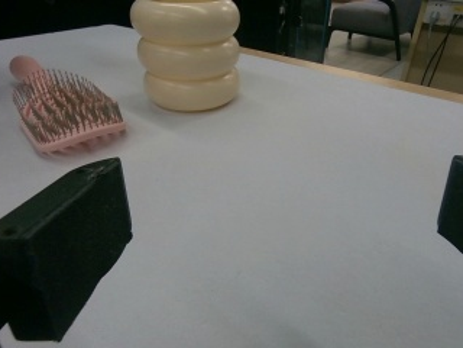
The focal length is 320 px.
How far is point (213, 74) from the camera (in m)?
0.306
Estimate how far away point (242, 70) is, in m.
0.444
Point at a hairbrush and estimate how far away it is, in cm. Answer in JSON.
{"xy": [71, 115], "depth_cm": 26.4}
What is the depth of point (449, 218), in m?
0.089
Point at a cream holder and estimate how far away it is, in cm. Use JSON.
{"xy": [185, 28], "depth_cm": 27.3}
